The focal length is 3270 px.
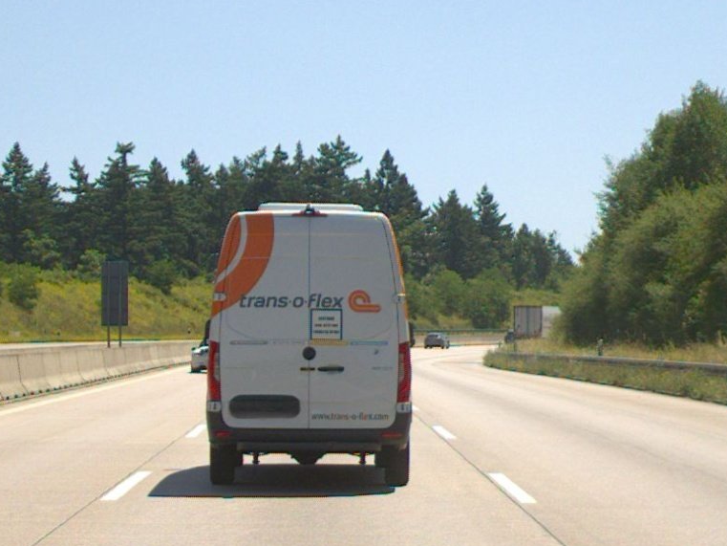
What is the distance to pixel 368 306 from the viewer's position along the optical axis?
2936cm

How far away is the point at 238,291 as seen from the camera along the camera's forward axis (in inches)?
1156

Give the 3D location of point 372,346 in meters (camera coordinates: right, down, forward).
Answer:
(0.08, 0.66, 29.34)

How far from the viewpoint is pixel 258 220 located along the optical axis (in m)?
29.5

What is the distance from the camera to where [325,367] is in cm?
2930

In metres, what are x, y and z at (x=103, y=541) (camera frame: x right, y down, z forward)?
(-1.79, 1.84, 22.54)

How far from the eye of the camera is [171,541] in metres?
22.7

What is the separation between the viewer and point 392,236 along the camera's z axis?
96.7 feet

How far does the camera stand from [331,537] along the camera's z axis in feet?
75.4

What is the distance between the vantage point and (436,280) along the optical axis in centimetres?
2949

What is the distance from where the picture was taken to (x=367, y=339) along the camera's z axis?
29313 millimetres
